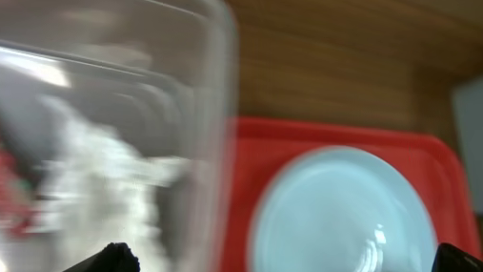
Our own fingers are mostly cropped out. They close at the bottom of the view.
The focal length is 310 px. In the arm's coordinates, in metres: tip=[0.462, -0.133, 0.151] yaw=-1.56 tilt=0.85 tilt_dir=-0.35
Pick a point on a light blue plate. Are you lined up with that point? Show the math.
Light blue plate: at (343, 234)
Spot straight below the gripper: (208, 254)
Offset right in the image: about 0.120 m
Offset up in the image: about 0.018 m
Image right, in the arm's axes = (cos(yaw), sin(yaw)) = (cos(-1.56), sin(-1.56)) = (0.011, -1.000)
Image up, in the arm's axes = (-sin(yaw), cos(yaw)) = (1.000, 0.011)
Move = offset right * image right + offset up * image up = 0.120 * (0.011, -1.000) + 0.018 * (1.000, 0.011) = (0.019, -0.120) m
Target = tip + move = (0.462, -0.133) + (0.019, -0.120) = (0.481, -0.253) m
Distance to move = sqrt(0.019^2 + (-0.120)^2) = 0.121 m
Lined up (within 0.02 m)? 0.121 >= 0.02, so no
